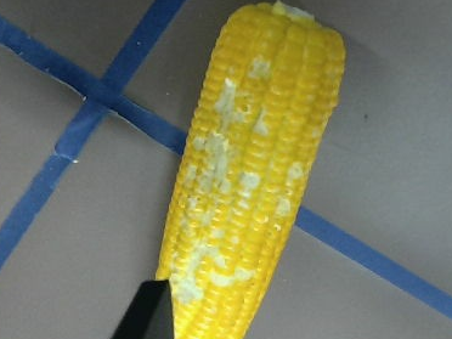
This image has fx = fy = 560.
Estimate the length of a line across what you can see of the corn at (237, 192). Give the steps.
Actual size ≈ 4.8 cm
Endpoints: (177, 175), (296, 210)
Size in the image = √((296 - 177)² + (210 - 175)²) = 124 px
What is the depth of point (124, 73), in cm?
23.5
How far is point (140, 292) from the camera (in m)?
0.137
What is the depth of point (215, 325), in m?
0.214
